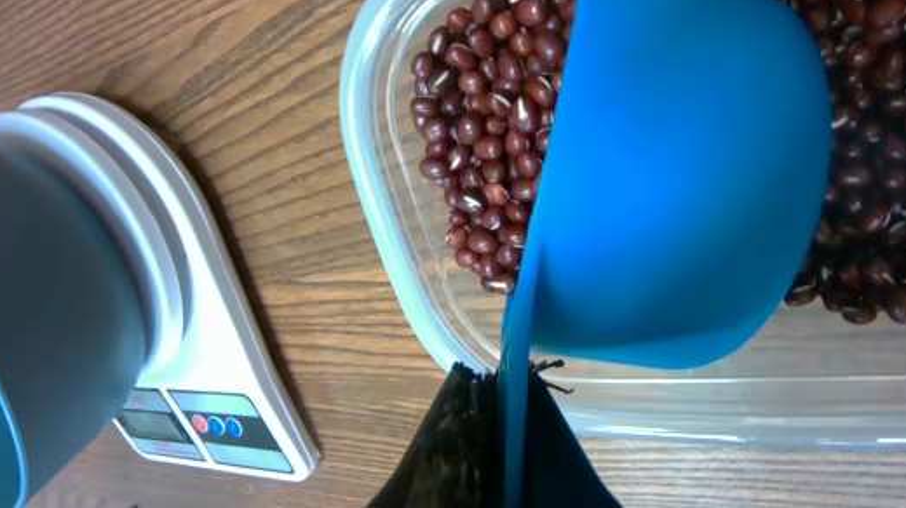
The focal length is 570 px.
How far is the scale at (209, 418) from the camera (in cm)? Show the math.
Physical span ≈ 21.8 cm
Edge pixels: (53, 94), (239, 472)
Span in the image = √((239 - 53)² + (472 - 94)²) = 421 px
Distance from the camera = focal length · physical span / span in the image = 570 · 21.8 / 421 = 29.5 cm
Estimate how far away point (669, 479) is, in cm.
21.8
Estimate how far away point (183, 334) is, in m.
0.28
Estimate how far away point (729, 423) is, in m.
0.20
